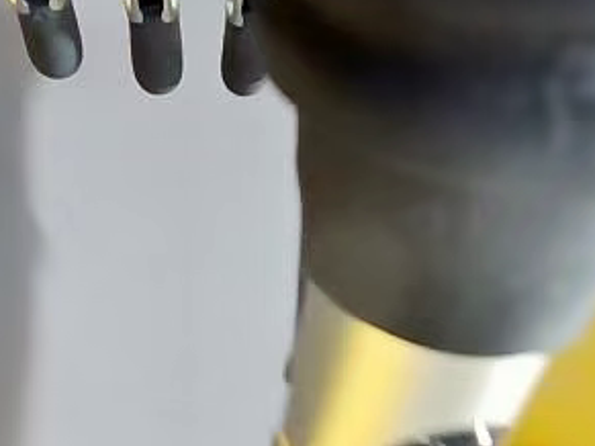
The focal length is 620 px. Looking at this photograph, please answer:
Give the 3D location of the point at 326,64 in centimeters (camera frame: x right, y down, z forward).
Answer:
(0.3, -1.6, 6.3)

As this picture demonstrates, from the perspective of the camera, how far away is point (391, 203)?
6.6 centimetres

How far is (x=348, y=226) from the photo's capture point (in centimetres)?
7.0

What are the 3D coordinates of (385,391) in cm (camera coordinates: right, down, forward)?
(1.0, 2.0, 7.4)

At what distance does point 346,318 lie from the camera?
0.073 meters

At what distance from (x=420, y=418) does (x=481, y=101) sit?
0.038m

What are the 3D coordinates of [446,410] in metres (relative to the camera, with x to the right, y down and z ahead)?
(0.018, 0.022, 0.075)

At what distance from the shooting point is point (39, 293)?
18.80 inches

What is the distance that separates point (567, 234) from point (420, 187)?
0.017 m

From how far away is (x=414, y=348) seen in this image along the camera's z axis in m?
0.072

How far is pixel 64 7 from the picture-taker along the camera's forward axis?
0.546 feet

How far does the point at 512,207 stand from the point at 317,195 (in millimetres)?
20

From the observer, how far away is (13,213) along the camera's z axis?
467 millimetres

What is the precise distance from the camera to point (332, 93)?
2.48 inches

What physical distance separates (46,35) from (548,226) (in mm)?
150

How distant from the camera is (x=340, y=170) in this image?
0.220 ft
